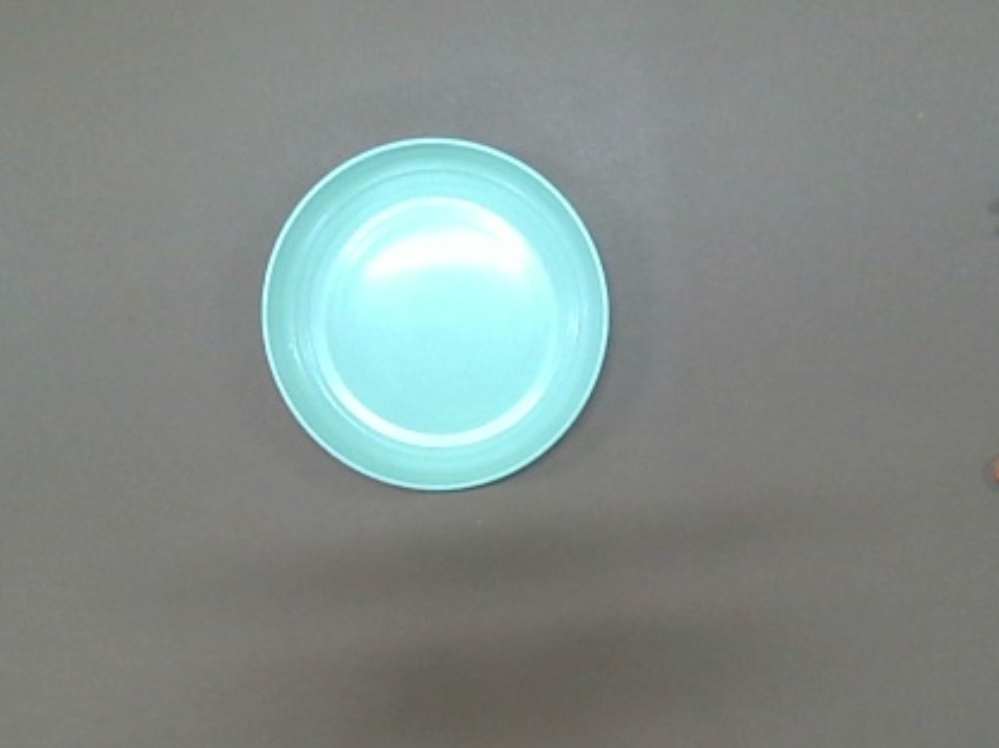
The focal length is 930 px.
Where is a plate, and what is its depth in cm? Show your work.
Position in the image: (433, 297)
Edge pixels: (436, 139), (436, 488)
Apparent span = 488 − 139 = 349 px
Actual span ≈ 19.6 cm
Distance from the camera = focal length × actual span ÷ apparent span = 930 × 19.6 ÷ 349 = 52.2 cm
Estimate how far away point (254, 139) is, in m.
0.533
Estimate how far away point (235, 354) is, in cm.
55.2
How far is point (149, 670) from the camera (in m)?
0.583
